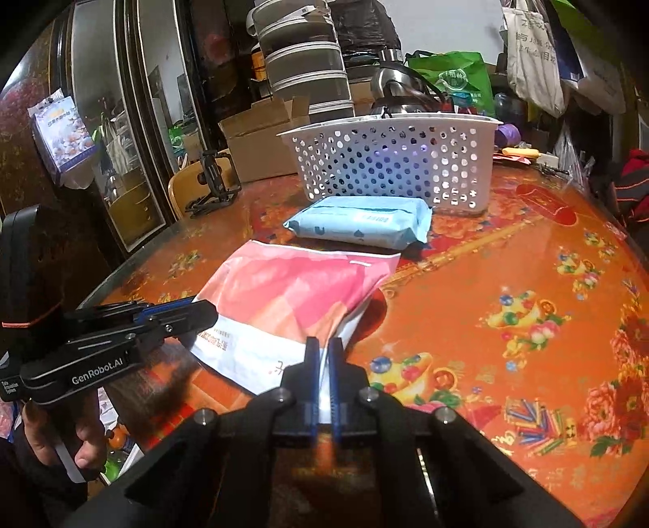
- Give a pixel on the soft pink-and-white pack, and its distance along the optical axis in millimeters.
= column 292, row 292, 163 mm
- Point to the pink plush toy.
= Not in the image
- Report the depth value at the white perforated basket at column 397, row 162. (Unit: millimeters) Leave out the unit.
= 265
- Estimate the distance from the camera to the spot at pixel column 206, row 100. (Unit: millimeters) Leave out the unit.
= 829
- What distance separates the light blue soft pack at column 361, row 223 from the spot at pixel column 340, row 202, in millimeters? Leave out the unit.
= 68
